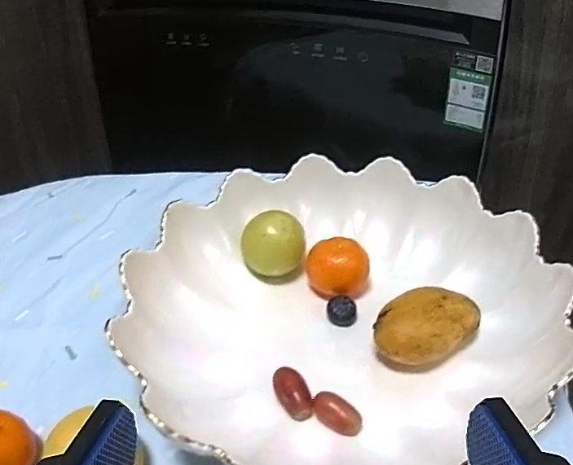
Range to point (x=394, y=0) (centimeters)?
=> The depth is 47.4 cm.
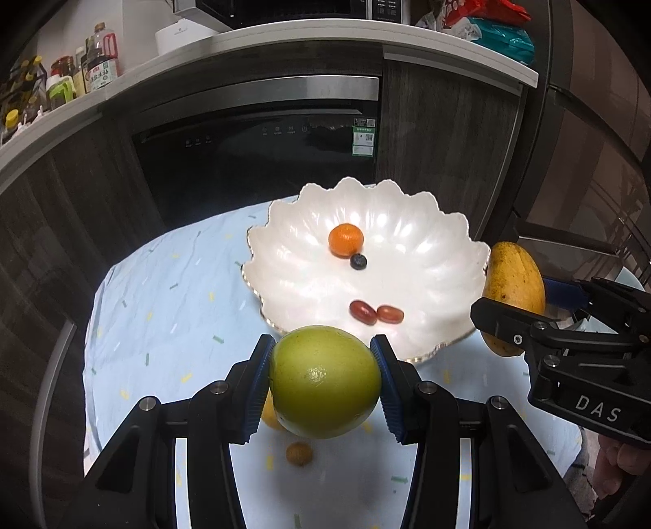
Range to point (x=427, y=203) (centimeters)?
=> The depth is 32.8 cm.
